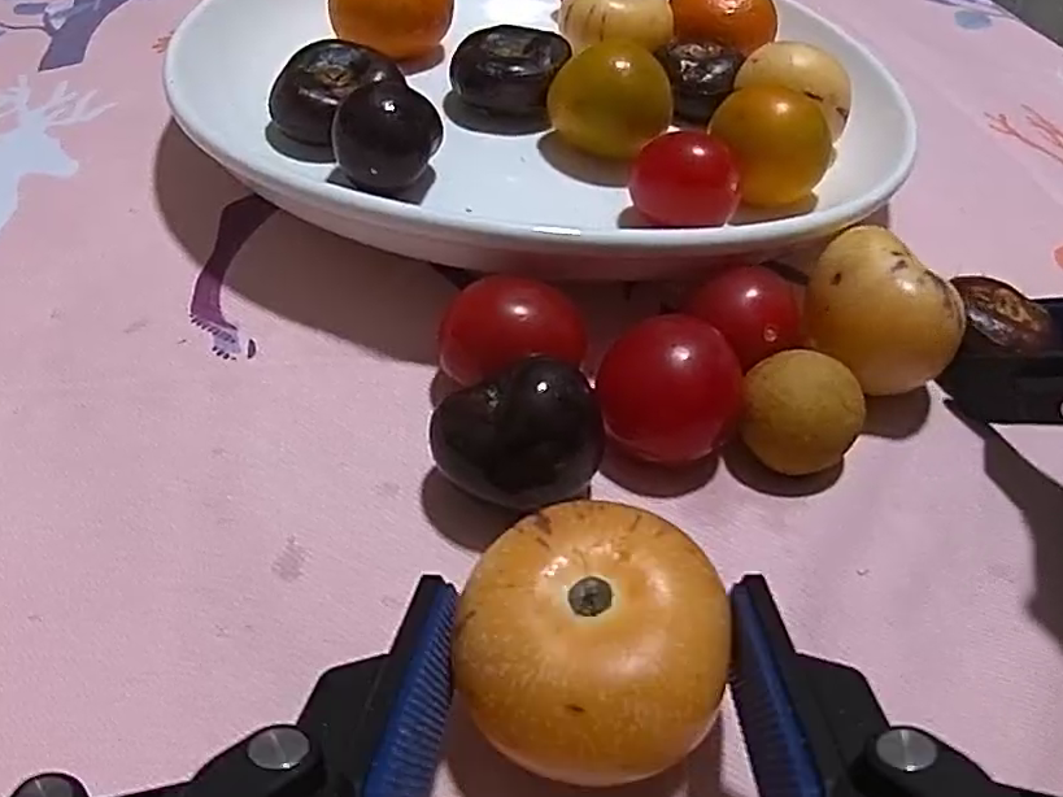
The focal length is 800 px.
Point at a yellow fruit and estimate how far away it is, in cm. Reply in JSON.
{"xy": [806, 410], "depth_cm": 16.2}
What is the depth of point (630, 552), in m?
0.113
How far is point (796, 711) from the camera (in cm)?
8.4
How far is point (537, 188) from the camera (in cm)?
22.7
